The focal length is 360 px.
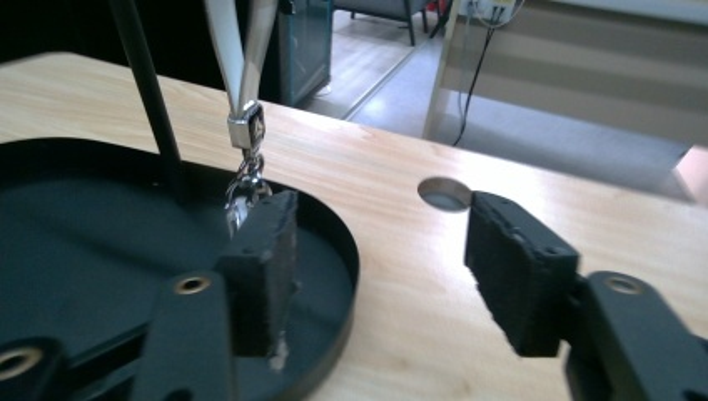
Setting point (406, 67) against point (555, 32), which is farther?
point (406, 67)

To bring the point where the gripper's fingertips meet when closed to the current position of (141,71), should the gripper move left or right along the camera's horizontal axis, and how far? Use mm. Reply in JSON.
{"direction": "left", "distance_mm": 128}

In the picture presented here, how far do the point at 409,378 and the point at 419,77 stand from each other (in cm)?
238.1

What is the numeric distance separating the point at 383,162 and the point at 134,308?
8.91 inches

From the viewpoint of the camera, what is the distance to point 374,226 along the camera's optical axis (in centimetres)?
27.1

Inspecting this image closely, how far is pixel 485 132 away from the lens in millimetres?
1832

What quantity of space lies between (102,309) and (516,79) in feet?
4.448

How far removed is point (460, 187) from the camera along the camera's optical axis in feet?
1.048

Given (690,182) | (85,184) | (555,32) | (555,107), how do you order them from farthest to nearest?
(690,182), (555,107), (555,32), (85,184)

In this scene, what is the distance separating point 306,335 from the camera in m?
0.196

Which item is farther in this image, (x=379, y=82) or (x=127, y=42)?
(x=379, y=82)

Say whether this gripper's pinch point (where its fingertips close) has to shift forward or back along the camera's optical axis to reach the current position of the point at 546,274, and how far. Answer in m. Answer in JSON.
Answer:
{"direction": "back", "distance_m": 0.043}

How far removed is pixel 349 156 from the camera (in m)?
0.345

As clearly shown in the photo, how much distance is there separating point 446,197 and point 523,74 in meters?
1.143

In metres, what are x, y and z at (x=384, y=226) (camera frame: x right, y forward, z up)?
(0.024, 0.272, -0.020)

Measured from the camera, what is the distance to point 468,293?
0.753 ft

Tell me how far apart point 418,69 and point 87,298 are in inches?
100.32

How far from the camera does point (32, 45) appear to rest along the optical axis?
39.83 inches

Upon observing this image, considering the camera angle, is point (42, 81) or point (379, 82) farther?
point (379, 82)

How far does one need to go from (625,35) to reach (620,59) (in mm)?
67

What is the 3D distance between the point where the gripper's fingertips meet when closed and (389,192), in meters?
0.194

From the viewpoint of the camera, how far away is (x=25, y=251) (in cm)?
22.6

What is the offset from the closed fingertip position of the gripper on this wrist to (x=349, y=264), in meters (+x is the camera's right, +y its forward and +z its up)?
(-0.011, 0.112, -0.033)

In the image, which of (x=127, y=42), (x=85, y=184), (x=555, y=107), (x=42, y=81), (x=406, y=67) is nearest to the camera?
(x=127, y=42)

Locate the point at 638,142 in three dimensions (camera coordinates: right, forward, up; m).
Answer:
(1.509, 1.904, 0.302)

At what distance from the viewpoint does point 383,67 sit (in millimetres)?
2442

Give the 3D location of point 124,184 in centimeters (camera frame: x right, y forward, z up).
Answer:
(-17.8, 28.1, 1.2)
